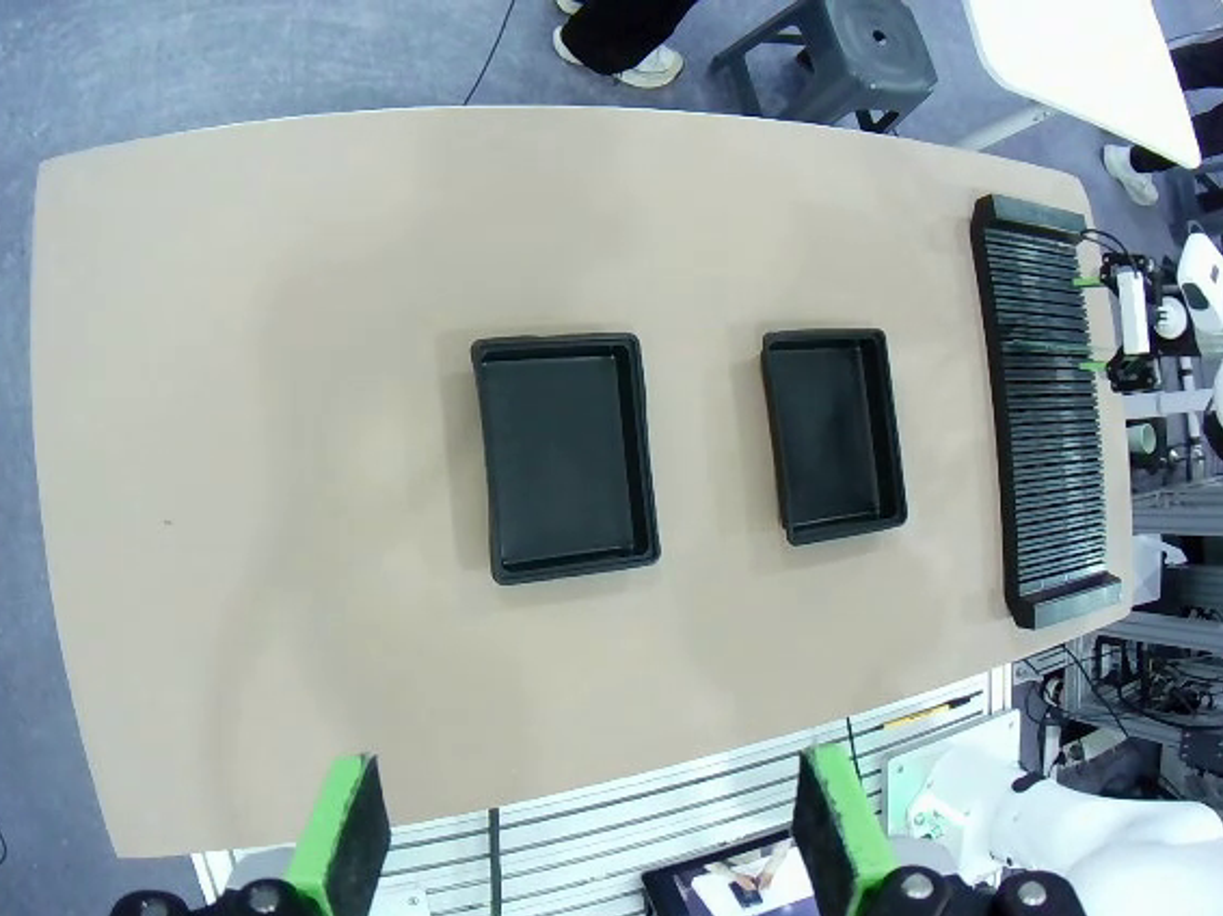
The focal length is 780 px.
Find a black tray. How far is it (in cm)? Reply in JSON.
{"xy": [562, 420], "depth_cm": 63.3}
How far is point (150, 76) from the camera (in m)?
1.223
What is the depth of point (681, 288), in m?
0.661
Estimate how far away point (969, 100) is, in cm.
186.2
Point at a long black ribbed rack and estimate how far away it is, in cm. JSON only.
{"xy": [1057, 577], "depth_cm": 78.7}
